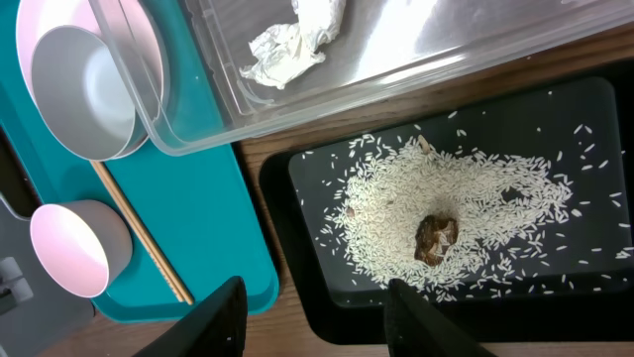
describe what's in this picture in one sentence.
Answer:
a dark gripper reaches in over a wooden surface with a black tray of scattered white grains and a small brown lump, a clear plastic bin holding a crumpled white tissue, and a teal tray with cups, a bowl and a wooden stick.
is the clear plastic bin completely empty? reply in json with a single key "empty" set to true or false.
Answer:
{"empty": false}
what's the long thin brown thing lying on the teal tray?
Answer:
a wooden stick
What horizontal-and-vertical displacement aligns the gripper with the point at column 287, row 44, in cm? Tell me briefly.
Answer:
About 2.1 cm left and 6.2 cm up.
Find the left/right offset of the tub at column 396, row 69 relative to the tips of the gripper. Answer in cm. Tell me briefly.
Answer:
Approximately 6.3 cm right.
